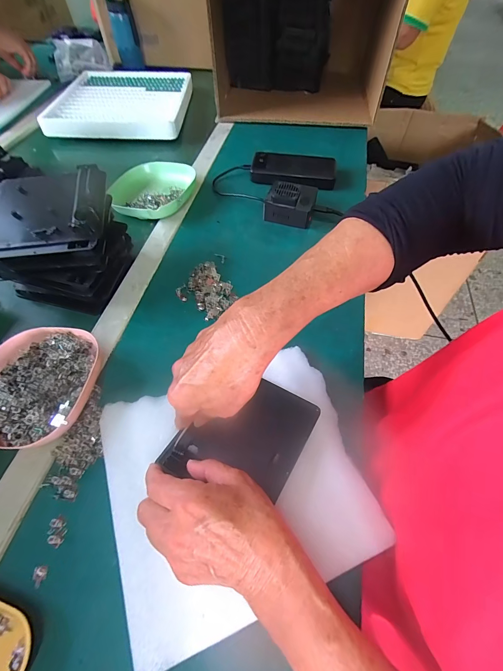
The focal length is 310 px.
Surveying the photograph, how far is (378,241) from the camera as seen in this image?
0.225 metres

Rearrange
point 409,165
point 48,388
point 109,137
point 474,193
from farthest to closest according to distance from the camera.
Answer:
1. point 409,165
2. point 109,137
3. point 48,388
4. point 474,193

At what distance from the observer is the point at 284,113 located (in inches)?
30.97

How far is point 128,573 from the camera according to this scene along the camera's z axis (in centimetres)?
24.7

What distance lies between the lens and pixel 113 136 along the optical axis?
2.085 feet

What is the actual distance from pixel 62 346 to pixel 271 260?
0.987 feet

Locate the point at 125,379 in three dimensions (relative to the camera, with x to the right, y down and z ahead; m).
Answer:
(-0.143, 0.050, 0.348)

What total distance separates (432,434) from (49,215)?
455 millimetres

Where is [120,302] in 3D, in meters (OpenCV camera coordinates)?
(-0.176, -0.044, 0.411)

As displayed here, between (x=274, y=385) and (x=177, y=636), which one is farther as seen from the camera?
(x=274, y=385)

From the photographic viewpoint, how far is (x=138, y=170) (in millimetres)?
551

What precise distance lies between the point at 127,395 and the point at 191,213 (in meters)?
0.337

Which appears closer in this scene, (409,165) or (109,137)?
(109,137)

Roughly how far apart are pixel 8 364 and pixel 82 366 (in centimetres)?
9.6

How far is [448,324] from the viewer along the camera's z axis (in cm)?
129.1

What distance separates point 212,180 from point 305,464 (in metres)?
0.510

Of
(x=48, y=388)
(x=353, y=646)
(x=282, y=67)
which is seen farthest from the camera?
(x=282, y=67)

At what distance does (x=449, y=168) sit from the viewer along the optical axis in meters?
0.230

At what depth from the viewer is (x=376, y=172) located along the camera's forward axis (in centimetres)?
119.1

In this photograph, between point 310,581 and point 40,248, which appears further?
point 40,248

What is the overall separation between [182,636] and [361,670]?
128mm

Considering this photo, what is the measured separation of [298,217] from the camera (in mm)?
486

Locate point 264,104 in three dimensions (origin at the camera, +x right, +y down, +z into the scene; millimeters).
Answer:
(34, -591, 783)
